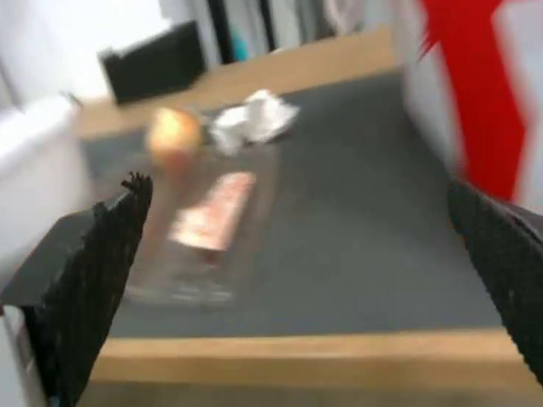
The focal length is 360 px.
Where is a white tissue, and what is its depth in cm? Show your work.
Location: (257, 120)
Endpoints: (216, 143), (286, 103)
Size in pixels = √((286 - 216)² + (143 - 103)²) = 81 px
Real size ≈ 10.0 cm
Depth = focal length · real size / size in pixels = 360 · 10.0 / 81 = 44.4 cm
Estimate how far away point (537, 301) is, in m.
0.083
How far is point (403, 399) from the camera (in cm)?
21.6
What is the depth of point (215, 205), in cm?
37.8
